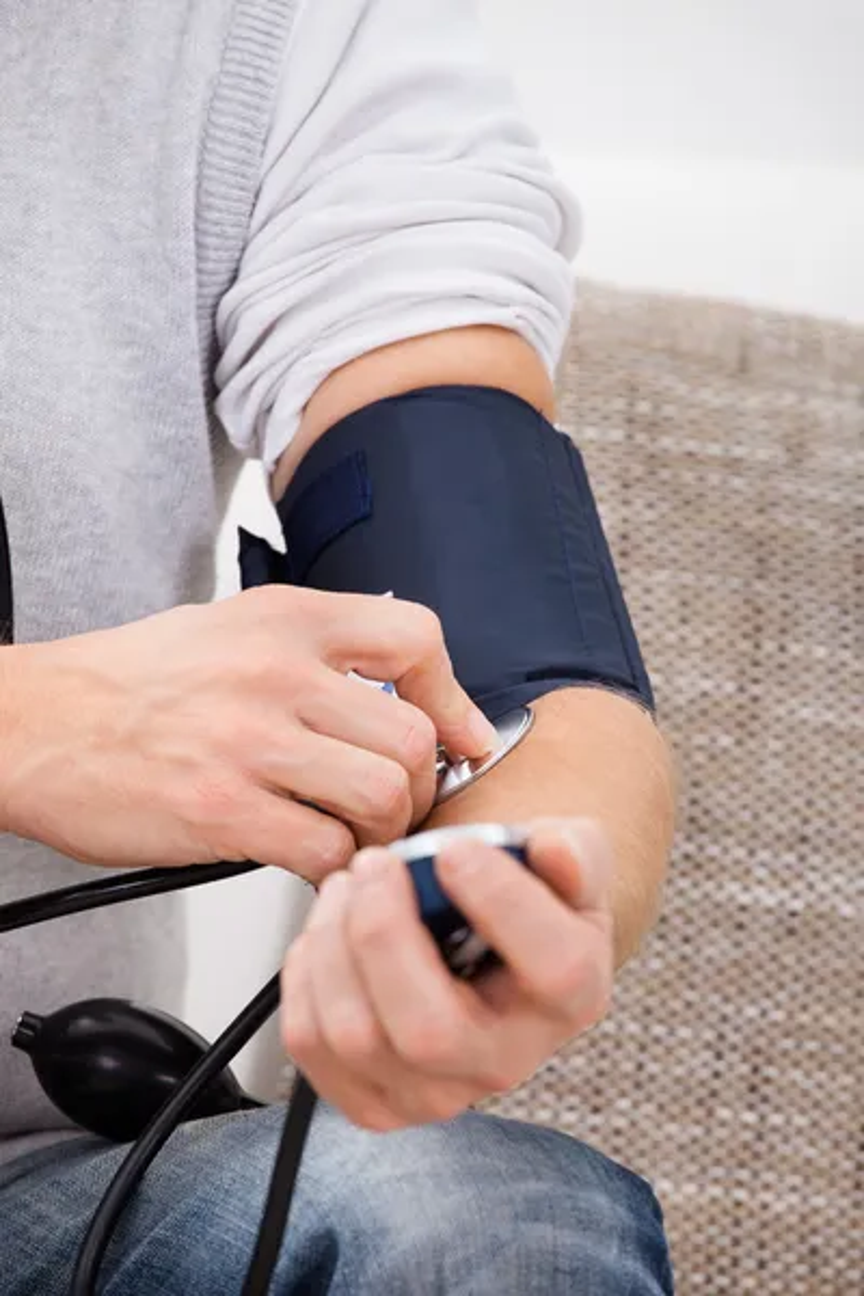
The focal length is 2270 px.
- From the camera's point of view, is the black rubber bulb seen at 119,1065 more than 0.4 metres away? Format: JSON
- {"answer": true}
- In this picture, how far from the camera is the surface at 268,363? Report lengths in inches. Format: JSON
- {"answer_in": 40.4}
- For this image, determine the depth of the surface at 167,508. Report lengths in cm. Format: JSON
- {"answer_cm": 105.1}
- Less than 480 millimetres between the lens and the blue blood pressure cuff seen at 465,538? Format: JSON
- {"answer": false}
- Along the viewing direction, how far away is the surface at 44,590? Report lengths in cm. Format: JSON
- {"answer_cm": 100.4}
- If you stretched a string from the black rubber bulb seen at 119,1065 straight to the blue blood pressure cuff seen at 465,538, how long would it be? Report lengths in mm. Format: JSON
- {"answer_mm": 257}
